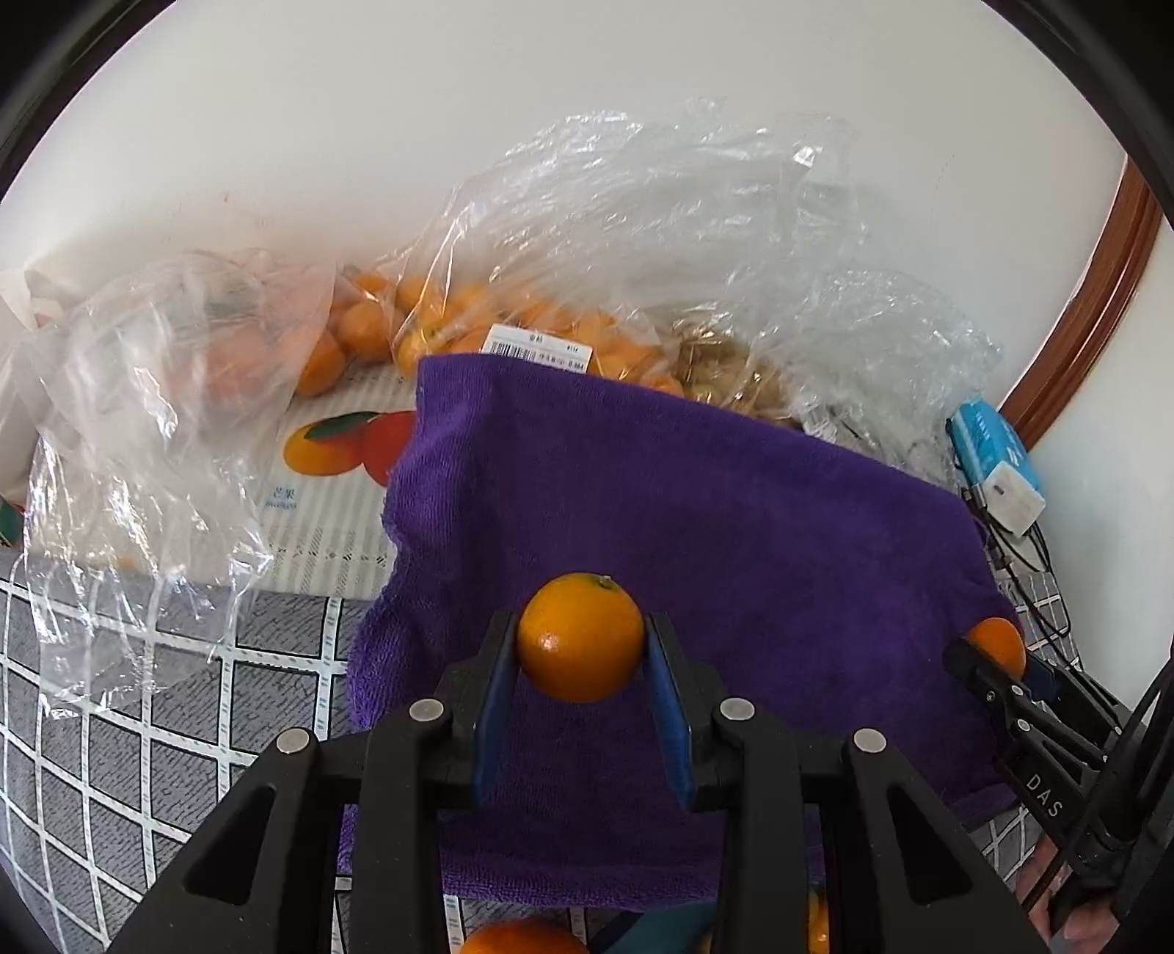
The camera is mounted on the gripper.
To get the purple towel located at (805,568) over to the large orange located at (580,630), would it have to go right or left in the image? left
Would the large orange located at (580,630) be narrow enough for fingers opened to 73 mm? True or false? true
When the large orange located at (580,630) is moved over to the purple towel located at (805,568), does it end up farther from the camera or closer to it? farther
